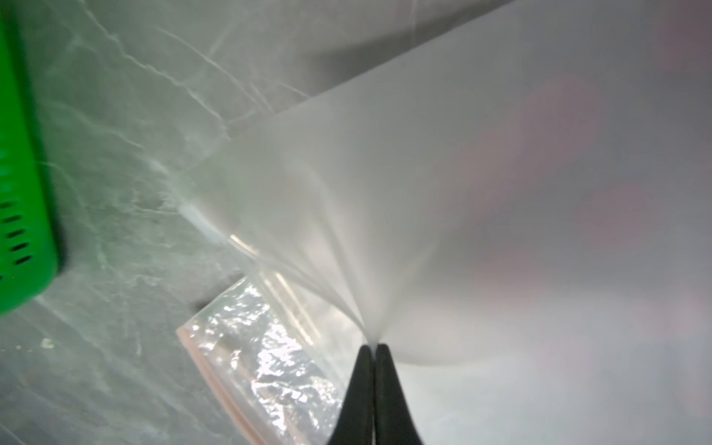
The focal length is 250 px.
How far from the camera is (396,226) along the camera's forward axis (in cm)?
11.0

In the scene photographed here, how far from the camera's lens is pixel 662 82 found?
77 mm

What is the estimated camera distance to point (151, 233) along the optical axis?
134 millimetres

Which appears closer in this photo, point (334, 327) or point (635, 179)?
point (635, 179)

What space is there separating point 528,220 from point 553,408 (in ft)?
0.293

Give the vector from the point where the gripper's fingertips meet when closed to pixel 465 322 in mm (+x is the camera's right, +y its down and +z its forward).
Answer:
(45, -5, 20)

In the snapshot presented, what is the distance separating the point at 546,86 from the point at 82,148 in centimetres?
21.0

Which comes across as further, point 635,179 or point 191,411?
point 191,411

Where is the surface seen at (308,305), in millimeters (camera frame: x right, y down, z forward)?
(-30, 43, 128)

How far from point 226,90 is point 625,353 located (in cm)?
19.4

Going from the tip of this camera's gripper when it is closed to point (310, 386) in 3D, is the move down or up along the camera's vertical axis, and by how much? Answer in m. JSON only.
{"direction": "down", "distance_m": 0.040}

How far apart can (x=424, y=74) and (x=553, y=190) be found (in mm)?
62

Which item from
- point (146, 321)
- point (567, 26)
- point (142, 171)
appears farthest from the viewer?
point (146, 321)

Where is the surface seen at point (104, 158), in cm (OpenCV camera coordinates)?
(-13.3, -2.8, 12.6)

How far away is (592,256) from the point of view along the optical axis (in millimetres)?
95

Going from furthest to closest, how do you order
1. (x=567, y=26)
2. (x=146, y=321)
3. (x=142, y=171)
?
1. (x=146, y=321)
2. (x=142, y=171)
3. (x=567, y=26)

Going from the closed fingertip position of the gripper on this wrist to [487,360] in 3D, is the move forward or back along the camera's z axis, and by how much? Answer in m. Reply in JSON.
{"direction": "forward", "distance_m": 0.024}

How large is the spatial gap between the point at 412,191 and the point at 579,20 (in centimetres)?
7.2

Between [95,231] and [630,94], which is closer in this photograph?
[630,94]

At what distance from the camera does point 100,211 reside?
13.6cm

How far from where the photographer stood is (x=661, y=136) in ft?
0.266

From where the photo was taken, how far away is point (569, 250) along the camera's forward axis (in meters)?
0.096

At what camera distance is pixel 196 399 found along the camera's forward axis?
0.546 feet

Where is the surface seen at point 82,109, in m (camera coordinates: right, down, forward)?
(-0.138, -0.048, 0.120)

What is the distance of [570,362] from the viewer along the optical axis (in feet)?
0.356

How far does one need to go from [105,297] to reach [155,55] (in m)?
0.142

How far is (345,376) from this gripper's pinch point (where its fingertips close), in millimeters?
51
